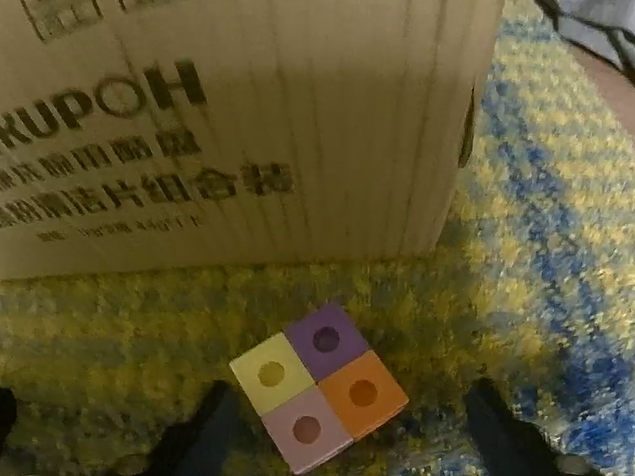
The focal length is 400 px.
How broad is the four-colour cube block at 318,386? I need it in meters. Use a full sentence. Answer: The span of the four-colour cube block at 318,386 from edge to edge is 0.038 meters.
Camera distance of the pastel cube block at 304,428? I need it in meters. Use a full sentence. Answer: The distance from the camera to the pastel cube block at 304,428 is 0.107 meters.
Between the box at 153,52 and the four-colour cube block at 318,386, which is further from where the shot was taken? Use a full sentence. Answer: Checking the four-colour cube block at 318,386 against the box at 153,52, the farther from the camera turns out to be the four-colour cube block.
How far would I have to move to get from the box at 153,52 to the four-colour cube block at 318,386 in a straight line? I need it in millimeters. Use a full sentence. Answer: In the real scene, the box at 153,52 and the four-colour cube block at 318,386 are separated by 95 millimeters, point to point.
